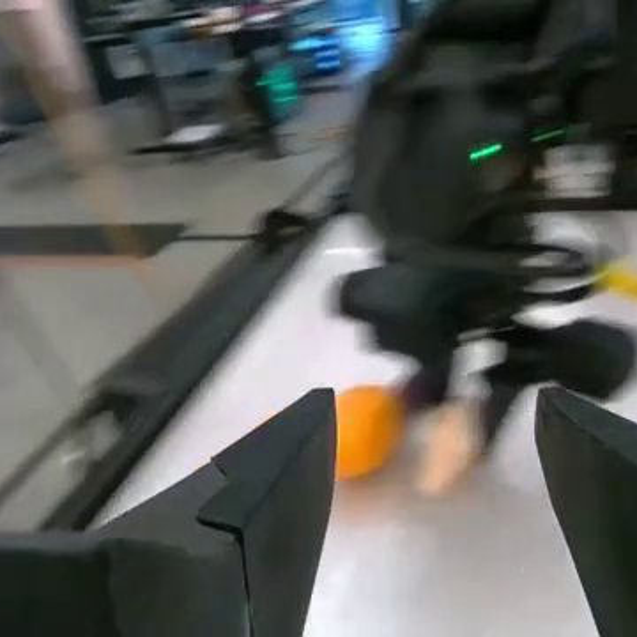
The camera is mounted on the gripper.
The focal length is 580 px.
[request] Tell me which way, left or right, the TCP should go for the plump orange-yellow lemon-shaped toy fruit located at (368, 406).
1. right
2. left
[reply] 2.
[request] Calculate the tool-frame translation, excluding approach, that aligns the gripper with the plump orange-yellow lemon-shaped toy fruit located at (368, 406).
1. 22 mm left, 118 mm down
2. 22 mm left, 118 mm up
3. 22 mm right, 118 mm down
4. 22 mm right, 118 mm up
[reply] 1.
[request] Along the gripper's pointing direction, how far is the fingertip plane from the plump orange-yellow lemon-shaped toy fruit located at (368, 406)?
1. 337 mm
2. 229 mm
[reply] 2.
